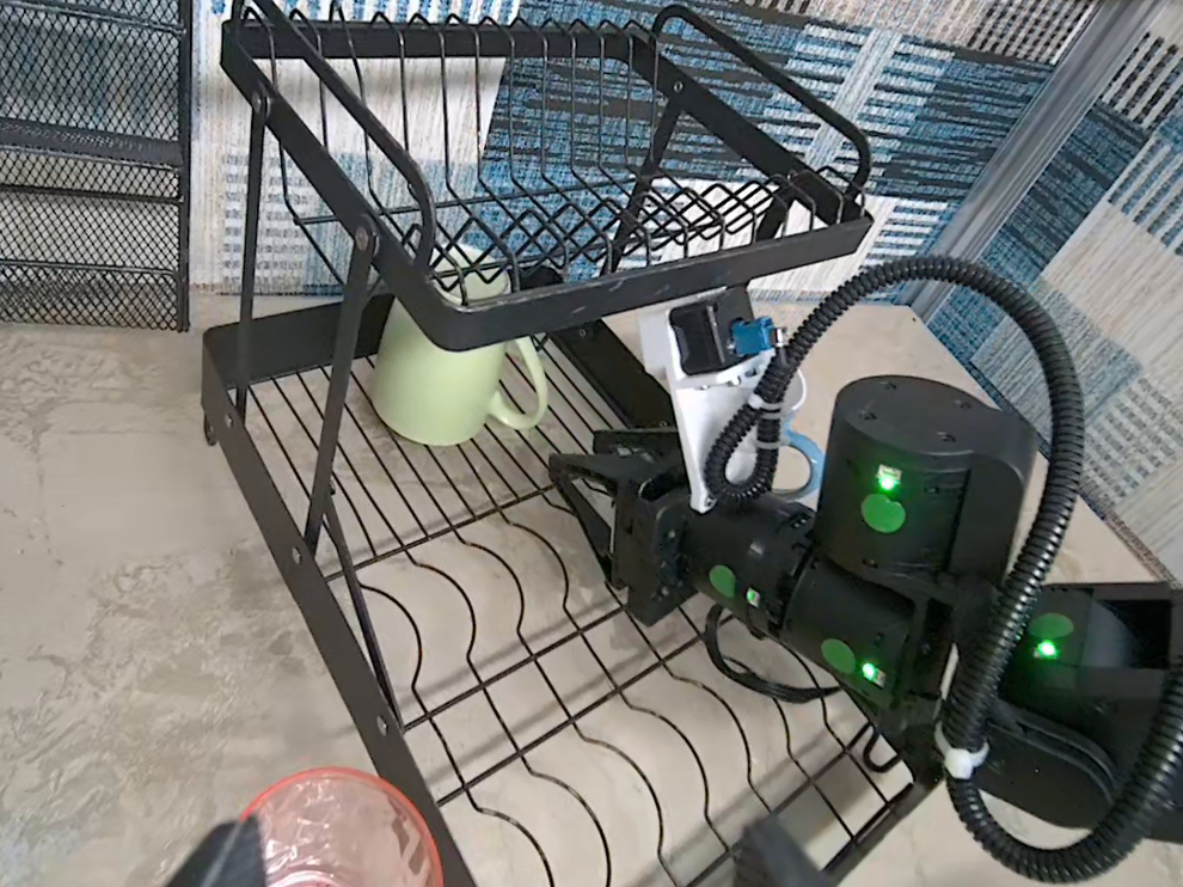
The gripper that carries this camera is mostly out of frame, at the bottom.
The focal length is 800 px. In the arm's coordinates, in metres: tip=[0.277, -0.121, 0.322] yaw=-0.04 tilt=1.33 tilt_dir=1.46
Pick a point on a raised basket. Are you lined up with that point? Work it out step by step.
Raised basket: at (637, 280)
Spot straight below the gripper: below the image
Offset right in the image ≈ 0.068 m
Offset up in the image ≈ 0.225 m
Image right, in the arm's axes = (cos(yaw), sin(yaw)) = (cos(-0.04), sin(-0.04)) = (0.999, -0.040)
Image up, in the arm's axes = (-sin(yaw), cos(yaw)) = (0.040, 0.999)
Move = offset right × image right + offset up × image up = 0.068 × (0.999, -0.040) + 0.225 × (0.040, 0.999) = (0.077, 0.222) m
Target = tip + move = (0.277, -0.121) + (0.077, 0.222) = (0.354, 0.101) m
Distance to move = √(0.077² + 0.222²) = 0.235 m
Lined up (within 0.02 m)? 0.235 ≥ 0.02, so no
